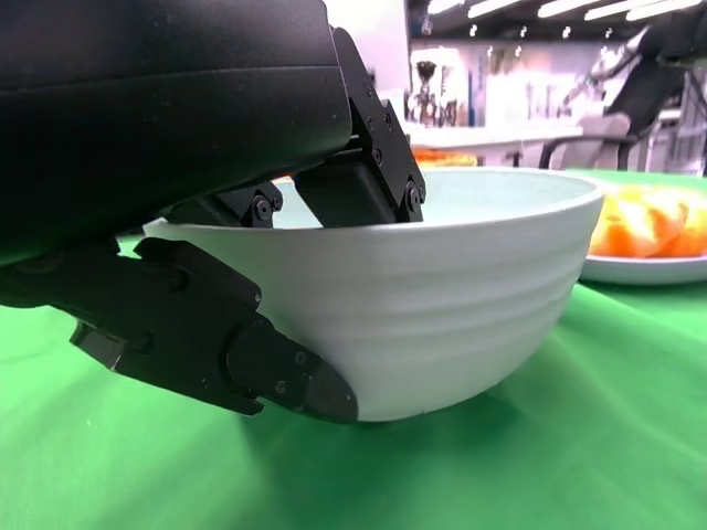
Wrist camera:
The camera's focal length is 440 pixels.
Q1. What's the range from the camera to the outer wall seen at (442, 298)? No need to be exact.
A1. The outer wall seen at (442, 298) sits about 0.13 meters away.

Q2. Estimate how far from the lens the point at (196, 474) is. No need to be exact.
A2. It's roughly 0.17 meters from the lens.

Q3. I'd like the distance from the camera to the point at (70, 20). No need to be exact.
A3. 0.06 meters, roughly.

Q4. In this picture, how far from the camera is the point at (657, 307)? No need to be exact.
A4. 0.27 meters, roughly.

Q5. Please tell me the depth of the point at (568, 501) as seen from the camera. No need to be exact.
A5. Close to 0.14 meters.

